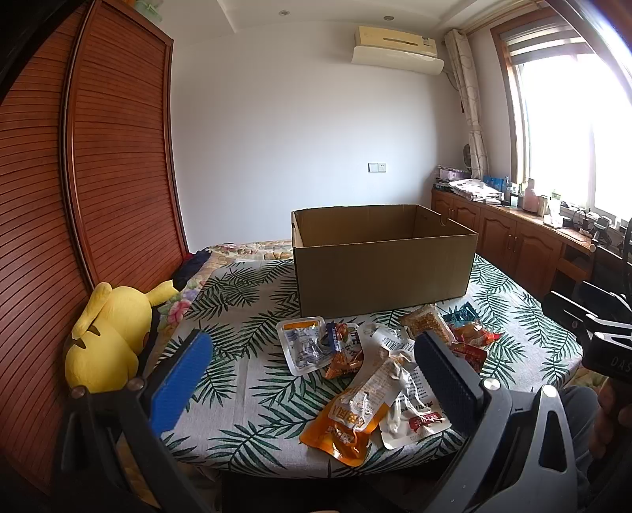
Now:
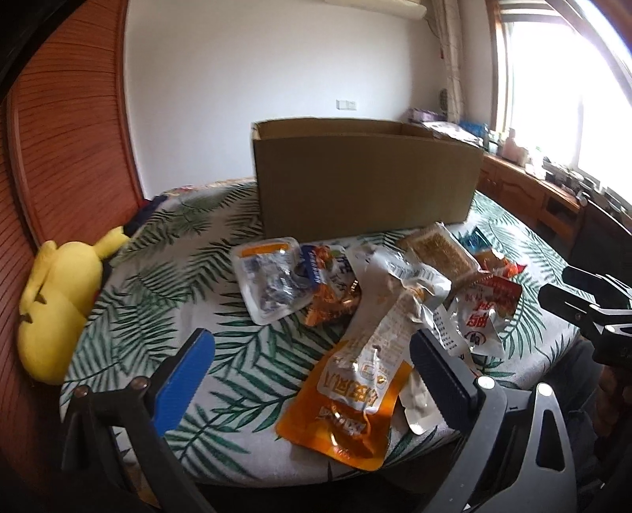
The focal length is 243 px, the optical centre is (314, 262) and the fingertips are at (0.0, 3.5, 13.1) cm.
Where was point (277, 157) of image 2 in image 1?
[310, 261]
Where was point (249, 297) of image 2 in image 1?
[289, 357]
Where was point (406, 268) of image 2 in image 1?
[396, 342]
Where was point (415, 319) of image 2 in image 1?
[394, 377]
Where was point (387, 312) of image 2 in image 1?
[375, 372]
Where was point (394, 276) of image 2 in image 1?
[385, 348]
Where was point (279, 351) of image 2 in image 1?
[306, 393]
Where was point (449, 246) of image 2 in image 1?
[436, 323]
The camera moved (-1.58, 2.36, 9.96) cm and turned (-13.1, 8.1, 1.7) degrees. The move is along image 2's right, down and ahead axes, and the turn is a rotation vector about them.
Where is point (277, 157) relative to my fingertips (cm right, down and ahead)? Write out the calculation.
Same point in image 1: (310, 261)
Lens distortion: too large to triangulate
Depth by eye: about 20.6 cm
Right of the camera: about -3.4 cm
Down from the camera: about -9.6 cm
Offset = (right, down, depth) - fingertips = (-3.4, -9.6, 20.6) - (0.0, 3.5, 13.1) = (-3.4, -13.1, 7.5) cm
Between the fingers? no
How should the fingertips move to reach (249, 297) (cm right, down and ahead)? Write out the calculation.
Same point in image 1: (289, 357)
Lens distortion: small
Corrected for the turn = (289, 357) rotated by (13.1, -8.1, -1.7) degrees = (258, 300)
Parallax in x = 258 - 249 = 9 px, too small to triangulate
Depth by eye: about 19.8 cm
Right of the camera: about -5.5 cm
Down from the camera: about 3.0 cm
Offset = (right, down, depth) - fingertips = (-5.5, 3.0, 19.8) - (0.0, 3.5, 13.1) = (-5.5, -0.5, 6.7) cm
Between the fingers? no
